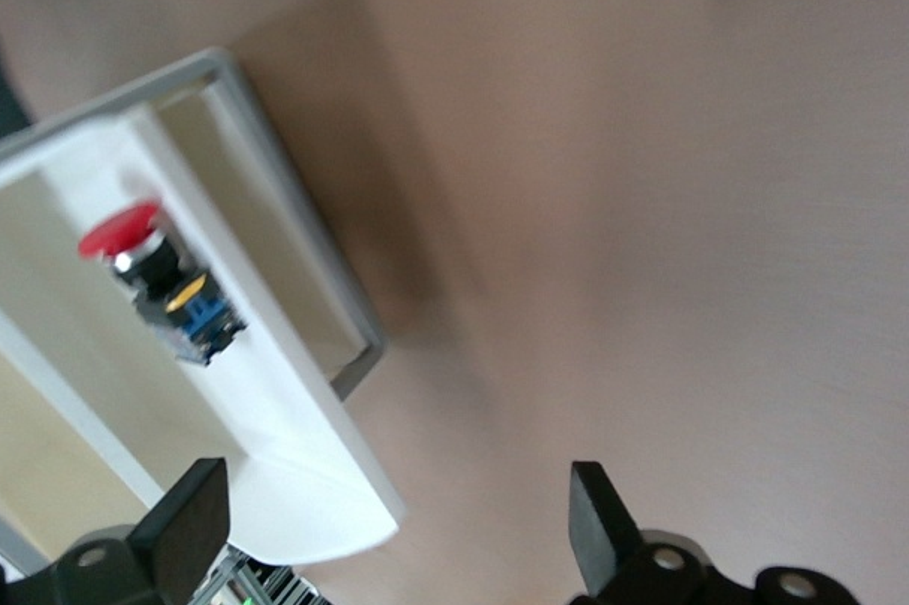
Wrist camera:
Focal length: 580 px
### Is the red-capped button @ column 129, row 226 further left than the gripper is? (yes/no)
yes

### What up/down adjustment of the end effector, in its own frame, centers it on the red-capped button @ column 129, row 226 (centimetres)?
7.5 up

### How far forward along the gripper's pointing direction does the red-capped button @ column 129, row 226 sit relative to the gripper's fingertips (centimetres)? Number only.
14.3

